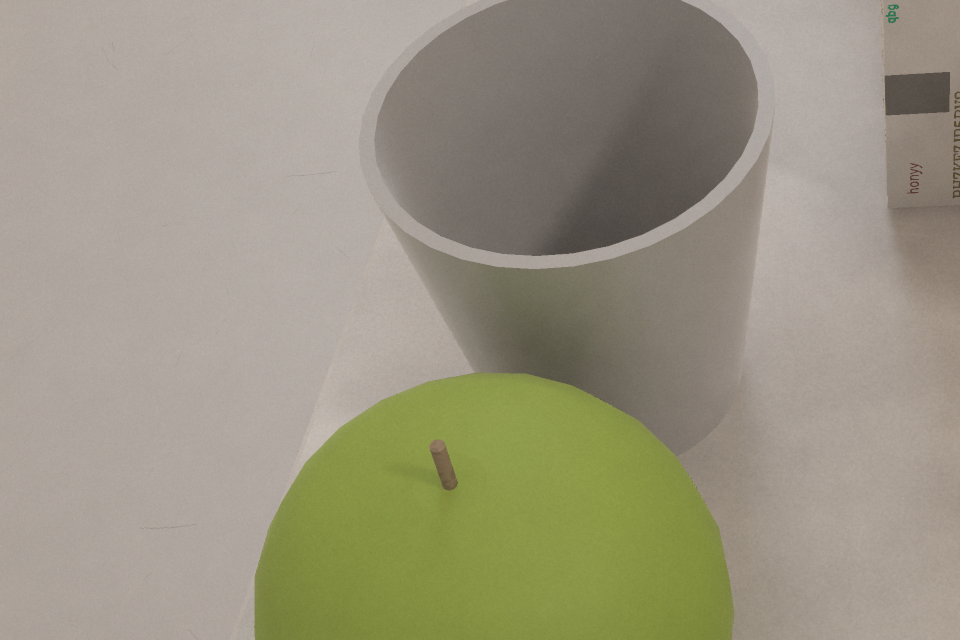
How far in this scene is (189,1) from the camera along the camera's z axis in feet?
6.049

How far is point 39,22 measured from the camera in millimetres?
1868

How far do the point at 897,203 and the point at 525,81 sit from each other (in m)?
0.094

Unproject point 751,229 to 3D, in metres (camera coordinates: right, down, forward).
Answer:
(0.050, -0.017, 0.334)

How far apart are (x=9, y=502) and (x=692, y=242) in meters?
1.228

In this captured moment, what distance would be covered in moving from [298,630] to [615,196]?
14.0 centimetres

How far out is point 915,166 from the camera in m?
0.395

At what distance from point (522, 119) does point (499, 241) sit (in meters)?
0.028

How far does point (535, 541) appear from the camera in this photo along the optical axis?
0.278m

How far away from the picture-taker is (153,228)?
1636 millimetres

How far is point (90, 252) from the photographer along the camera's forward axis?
1630mm

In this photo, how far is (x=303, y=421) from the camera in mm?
1457

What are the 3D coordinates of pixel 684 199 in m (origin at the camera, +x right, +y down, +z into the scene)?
(0.043, -0.025, 0.381)

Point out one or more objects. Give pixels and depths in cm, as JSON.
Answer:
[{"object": "cup", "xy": [580, 174], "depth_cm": 38.6}]

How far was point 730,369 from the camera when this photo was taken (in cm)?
36.5

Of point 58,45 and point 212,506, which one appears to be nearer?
point 212,506

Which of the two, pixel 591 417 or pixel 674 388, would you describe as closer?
pixel 591 417

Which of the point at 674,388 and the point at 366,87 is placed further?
the point at 366,87
